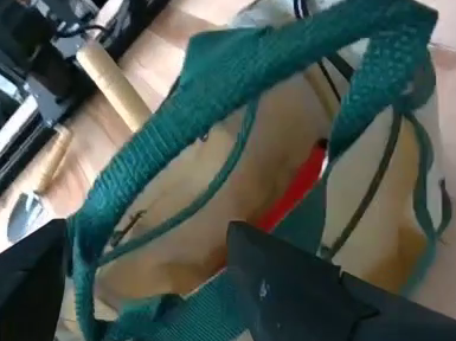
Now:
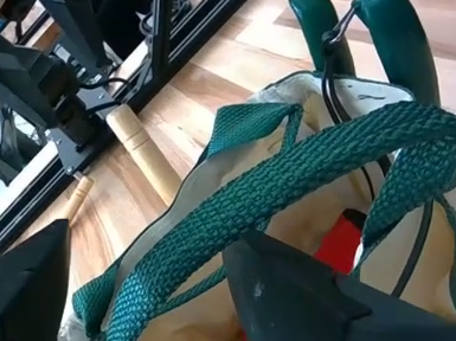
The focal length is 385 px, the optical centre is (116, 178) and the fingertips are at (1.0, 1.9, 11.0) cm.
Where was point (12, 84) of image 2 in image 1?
out of view
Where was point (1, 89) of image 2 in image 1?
out of view
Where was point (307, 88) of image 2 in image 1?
[281, 11]
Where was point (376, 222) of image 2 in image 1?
[340, 131]
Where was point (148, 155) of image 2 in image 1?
[122, 93]
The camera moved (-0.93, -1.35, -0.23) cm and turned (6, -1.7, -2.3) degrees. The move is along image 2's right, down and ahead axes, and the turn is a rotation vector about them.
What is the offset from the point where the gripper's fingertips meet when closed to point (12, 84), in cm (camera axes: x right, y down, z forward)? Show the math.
Same point in image 1: out of view, so can't triangulate
Estimated depth ≈ 23.6 cm
Right of the camera = (x − centre x) × depth ÷ focal length = (12 − 116) × 23.6 ÷ 385 = -6.4 cm
Down from the camera = (y − centre y) × depth ÷ focal length = (84 − 178) × 23.6 ÷ 385 = -5.8 cm
From the fingertips = (right, down, depth) − fingertips = (-6.4, -5.8, 23.6) − (1.0, 1.9, 11.0) = (-7.4, -7.7, 12.6) cm
Between the fingers? no
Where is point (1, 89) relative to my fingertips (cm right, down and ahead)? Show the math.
Same point in image 1: out of view, so can't triangulate
Estimated depth ≈ 23.3 cm
Right of the camera = (x − centre x) × depth ÷ focal length = (1 − 116) × 23.3 ÷ 385 = -7.0 cm
Down from the camera = (y − centre y) × depth ÷ focal length = (89 − 178) × 23.3 ÷ 385 = -5.4 cm
From the fingertips = (right, down, depth) − fingertips = (-7.0, -5.4, 23.3) − (1.0, 1.9, 11.0) = (-8.0, -7.3, 12.3) cm
Between the fingers? no
